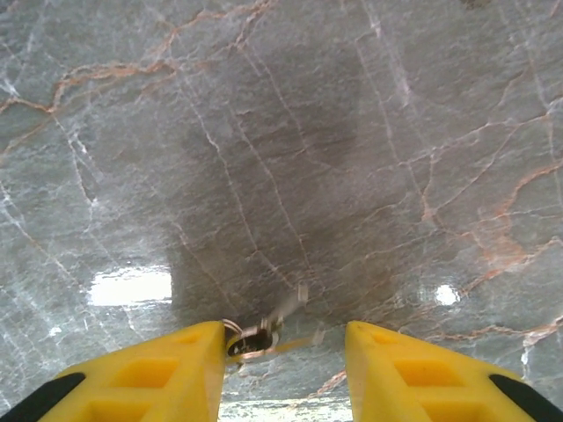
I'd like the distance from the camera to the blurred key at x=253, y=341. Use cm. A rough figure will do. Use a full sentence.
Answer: The range from the camera to the blurred key at x=253, y=341 is 10 cm.
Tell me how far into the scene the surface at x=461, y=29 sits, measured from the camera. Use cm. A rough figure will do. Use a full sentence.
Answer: The surface at x=461, y=29 sits 7 cm from the camera.
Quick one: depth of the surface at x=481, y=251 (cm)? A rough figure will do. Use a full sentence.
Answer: The surface at x=481, y=251 appears at a camera distance of 9 cm.
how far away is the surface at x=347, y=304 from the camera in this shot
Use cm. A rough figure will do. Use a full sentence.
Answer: The surface at x=347, y=304 sits 9 cm from the camera.
